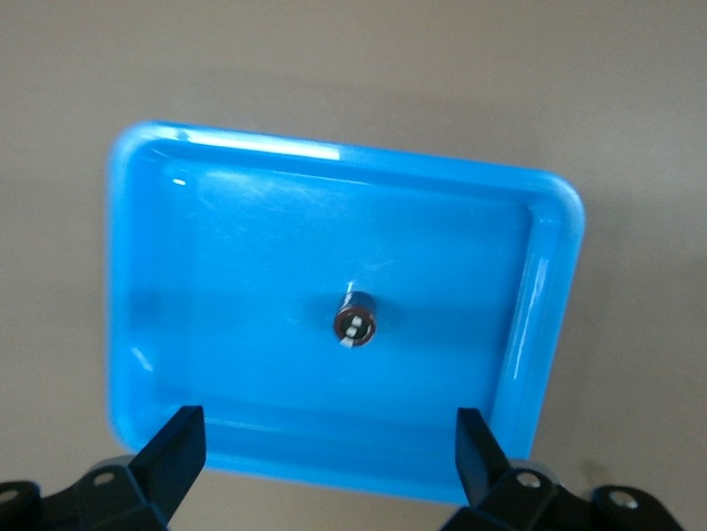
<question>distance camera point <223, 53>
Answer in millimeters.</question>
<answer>From the lens, point <223, 53> is about 306 mm away.</answer>
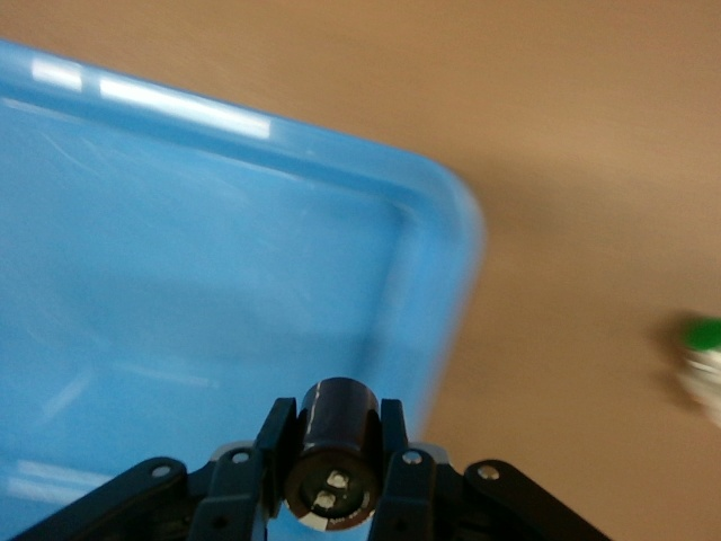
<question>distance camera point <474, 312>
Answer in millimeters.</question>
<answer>From the lens, point <474, 312> is about 233 mm away.</answer>
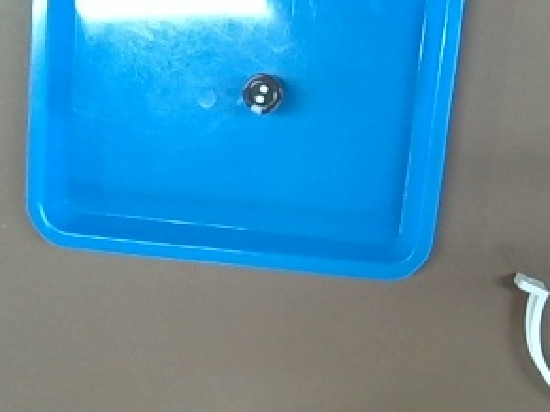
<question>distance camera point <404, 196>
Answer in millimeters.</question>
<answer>From the lens, point <404, 196> is about 607 mm away.</answer>
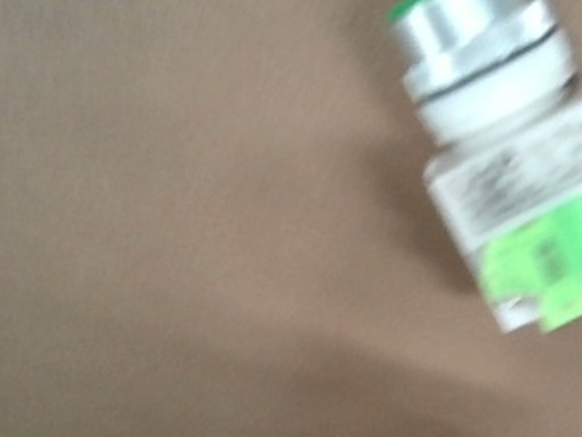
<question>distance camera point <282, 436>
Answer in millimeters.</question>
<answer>From the lens, point <282, 436> is about 171 mm away.</answer>
